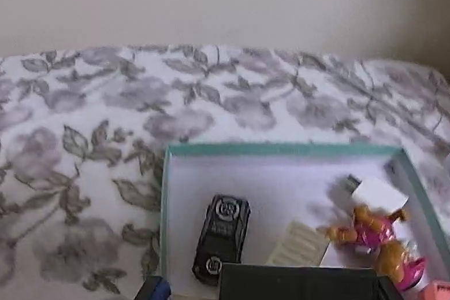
Question: Is the black toy car more than 7 centimeters wide, edge to edge? (Y/N)
Answer: N

